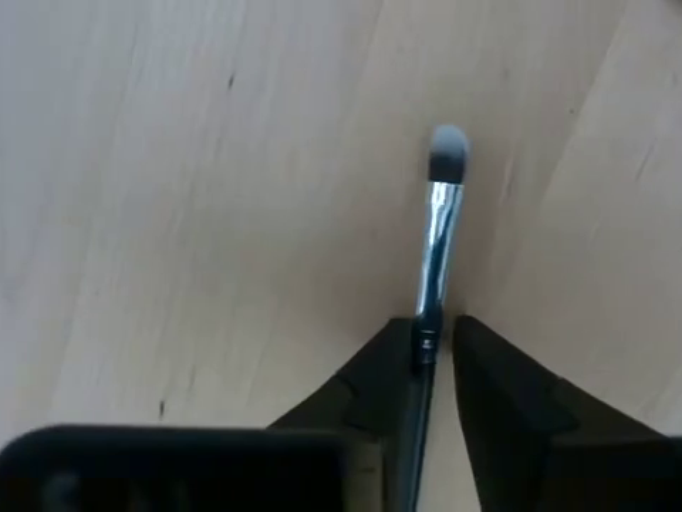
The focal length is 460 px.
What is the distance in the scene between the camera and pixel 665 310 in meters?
0.085

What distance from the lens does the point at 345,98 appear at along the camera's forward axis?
0.279ft

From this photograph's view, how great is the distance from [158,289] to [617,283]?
0.094 meters

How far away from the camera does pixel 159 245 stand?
99 millimetres

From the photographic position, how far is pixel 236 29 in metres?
0.086

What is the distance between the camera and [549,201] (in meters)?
0.083

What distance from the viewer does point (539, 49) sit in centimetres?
7.9

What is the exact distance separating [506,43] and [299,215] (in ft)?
0.162

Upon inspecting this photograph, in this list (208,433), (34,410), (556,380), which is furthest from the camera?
(34,410)

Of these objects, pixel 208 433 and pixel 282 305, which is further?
pixel 282 305

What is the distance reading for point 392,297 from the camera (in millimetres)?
93

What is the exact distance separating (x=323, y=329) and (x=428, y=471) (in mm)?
42

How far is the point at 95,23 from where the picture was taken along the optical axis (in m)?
0.090

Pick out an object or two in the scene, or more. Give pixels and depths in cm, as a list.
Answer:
- thin makeup brush [439, 214]: 8.6 cm

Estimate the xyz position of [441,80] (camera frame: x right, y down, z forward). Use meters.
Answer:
(0.018, -0.032, 0.082)

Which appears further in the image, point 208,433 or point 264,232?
point 264,232

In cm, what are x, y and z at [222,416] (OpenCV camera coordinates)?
(-2.7, 3.7, 10.8)

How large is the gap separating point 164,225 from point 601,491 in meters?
0.088
